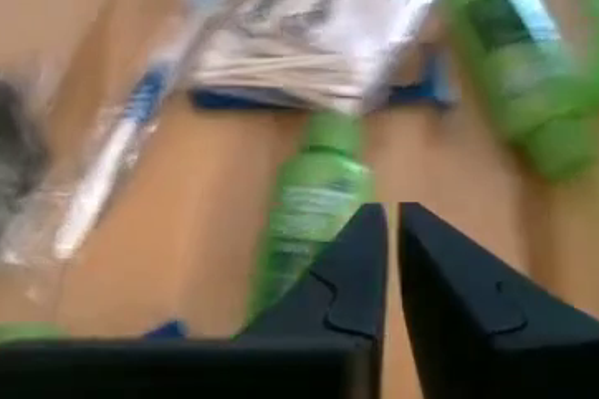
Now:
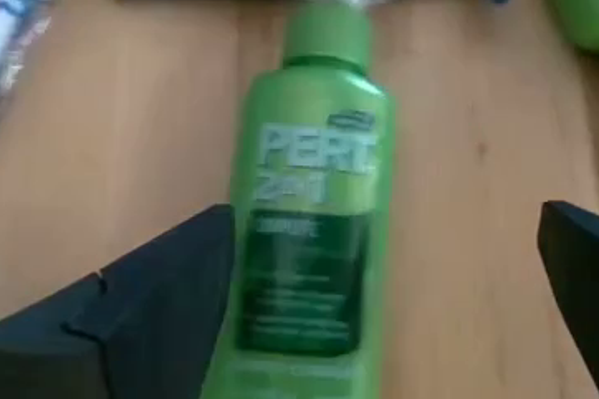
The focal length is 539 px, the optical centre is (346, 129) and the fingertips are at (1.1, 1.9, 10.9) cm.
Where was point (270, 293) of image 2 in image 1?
[279, 286]
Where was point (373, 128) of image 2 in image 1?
[354, 189]
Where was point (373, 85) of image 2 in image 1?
[355, 163]
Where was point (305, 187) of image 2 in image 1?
[307, 225]
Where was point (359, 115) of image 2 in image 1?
[345, 181]
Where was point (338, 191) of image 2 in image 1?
[327, 227]
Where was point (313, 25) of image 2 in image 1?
[320, 127]
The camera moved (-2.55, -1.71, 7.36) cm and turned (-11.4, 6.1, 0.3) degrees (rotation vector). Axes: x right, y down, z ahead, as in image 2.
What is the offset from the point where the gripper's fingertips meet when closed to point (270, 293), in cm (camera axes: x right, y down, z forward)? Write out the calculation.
Match in image 1: (279, 286)
Lens distortion: small
Without the rotation = (279, 286) rotated by (11.4, -6.1, -0.3) degrees = (224, 177)
Shift in y = 177 - 293 = -116 px
Pixels from centre = 177 - 129 = 48 px
Depth = (focal length · move down - pixels from centre · move ahead) / shift = (539 · (-1.71) - 48 · 7.36) / (-116) = (-921.69 - 353.28) / (-116) = -1274.97 / (-116) = 11.0 cm
Right of the camera = (x - centre x) · depth / focal length = (270 - 346) · 11.0 / 539 = -1.6 cm
Down from the camera = (y - centre y) · depth / focal length = (293 - 129) · 11.0 / 539 = 3.3 cm
From the fingertips = (right, down, depth) - fingertips = (-1.6, 3.3, 11.0) - (1.1, 1.9, 10.9) = (-2.7, 1.4, 0.1) cm
Between the fingers? maybe
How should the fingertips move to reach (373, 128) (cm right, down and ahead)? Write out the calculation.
Match in image 1: (354, 189)
Lens distortion: small
Without the rotation = (354, 189) rotated by (11.4, -6.1, -0.3) degrees = (296, 81)
Shift in x = 296 - 373 = -77 px
Pixels from centre = 296 - 346 = -50 px
Depth = (focal length · move right - pixels from centre · move ahead) / shift = (539 · (-2.55) - (-50) · 7.36) / (-77) = (-1374.45 - (-368)) / (-77) = -1006.45 / (-77) = 13.1 cm
Right of the camera = (x - centre x) · depth / focal length = (373 - 346) · 13.1 / 539 = 0.7 cm
Down from the camera = (y - centre y) · depth / focal length = (128 - 129) · 13.1 / 539 = 0.0 cm
From the fingertips = (right, down, depth) - fingertips = (0.7, 0.0, 13.1) - (1.1, 1.9, 10.9) = (-0.4, -1.9, 2.2) cm
Between the fingers? no
